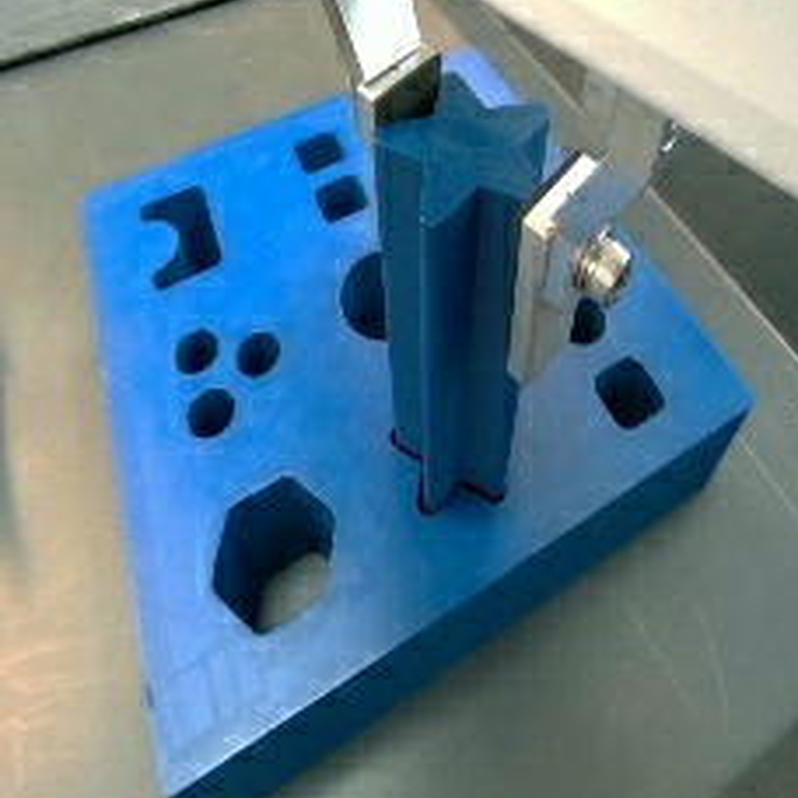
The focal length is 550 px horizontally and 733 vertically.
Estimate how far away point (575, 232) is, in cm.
10.1
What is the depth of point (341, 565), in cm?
18.6
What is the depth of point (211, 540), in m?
0.190
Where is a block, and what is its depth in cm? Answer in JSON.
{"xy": [239, 281], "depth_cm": 24.7}
